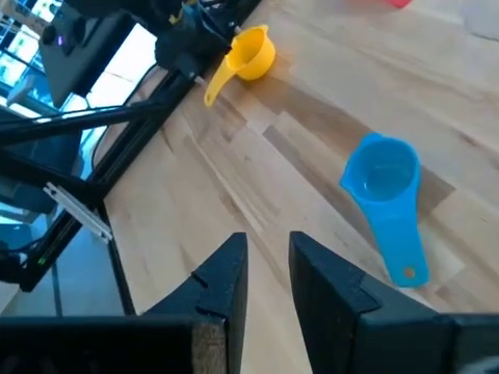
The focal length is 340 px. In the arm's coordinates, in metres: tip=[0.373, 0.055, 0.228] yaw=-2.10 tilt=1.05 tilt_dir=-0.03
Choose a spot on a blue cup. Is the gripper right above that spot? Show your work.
Blue cup: pixel (379, 181)
Where the gripper would land: (442, 320)
Gap right in the image ≈ -0.019 m
Gap up in the image ≈ 0.129 m
Image right, in the arm's axes = (cos(yaw), sin(yaw)) = (cos(-2.10), sin(-2.10)) = (-0.505, -0.863)
Image up, in the arm's axes = (-sin(yaw), cos(yaw)) = (0.863, -0.505)
Move = gap right · image right + gap up · image up = -0.019 · (-0.505, -0.863) + 0.129 · (0.863, -0.505) = (0.121, -0.049) m
Target = tip + move = (0.373, 0.055) + (0.121, -0.049) = (0.494, 0.006) m
Length of the move = √(0.121² + (-0.049)²) = 0.131 m
Lined up (within 0.02 m)? 0.131 ≥ 0.02, so no
